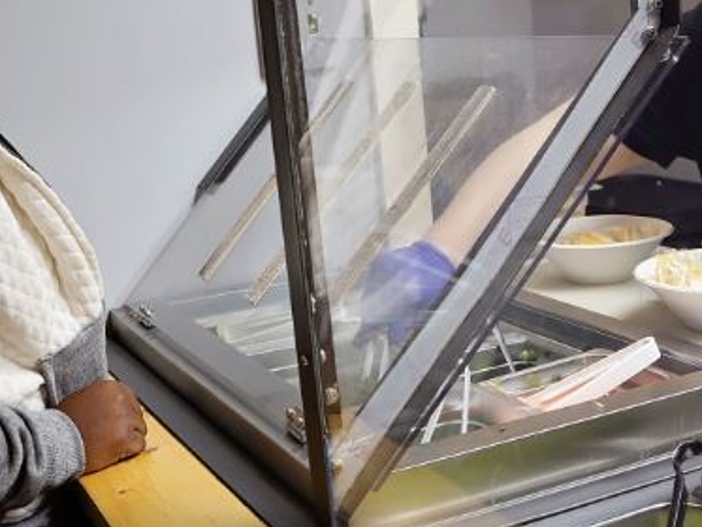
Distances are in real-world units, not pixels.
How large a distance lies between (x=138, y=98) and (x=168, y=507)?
1.06m

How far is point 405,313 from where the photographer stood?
1.12m

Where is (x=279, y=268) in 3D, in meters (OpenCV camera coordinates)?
(-0.10, 0.01, 1.62)

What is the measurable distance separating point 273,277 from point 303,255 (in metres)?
0.59

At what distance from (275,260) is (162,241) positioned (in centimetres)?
57

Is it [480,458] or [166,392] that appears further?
[166,392]

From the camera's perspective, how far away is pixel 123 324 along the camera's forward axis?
1.91m

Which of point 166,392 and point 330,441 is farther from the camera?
point 166,392

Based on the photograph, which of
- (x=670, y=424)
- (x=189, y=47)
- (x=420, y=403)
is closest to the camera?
(x=420, y=403)

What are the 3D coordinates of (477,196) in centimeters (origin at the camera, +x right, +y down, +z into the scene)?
(13, -7, 116)

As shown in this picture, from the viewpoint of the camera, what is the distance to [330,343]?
41.8 inches

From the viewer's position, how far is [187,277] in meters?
1.88

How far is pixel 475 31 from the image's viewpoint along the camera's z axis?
4.06 feet

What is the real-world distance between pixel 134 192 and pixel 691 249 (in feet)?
3.30

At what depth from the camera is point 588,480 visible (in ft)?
3.89

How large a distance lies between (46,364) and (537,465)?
537 millimetres

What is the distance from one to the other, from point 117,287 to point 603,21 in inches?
48.7

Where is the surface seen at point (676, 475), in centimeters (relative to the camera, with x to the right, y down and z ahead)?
(31, 20, 112)

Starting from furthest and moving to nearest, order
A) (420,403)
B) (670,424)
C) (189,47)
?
(189,47) → (670,424) → (420,403)

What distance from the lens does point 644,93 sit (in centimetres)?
113

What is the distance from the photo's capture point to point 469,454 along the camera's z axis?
114 cm

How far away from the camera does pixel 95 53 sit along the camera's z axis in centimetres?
203

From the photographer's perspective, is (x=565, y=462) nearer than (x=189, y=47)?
Yes
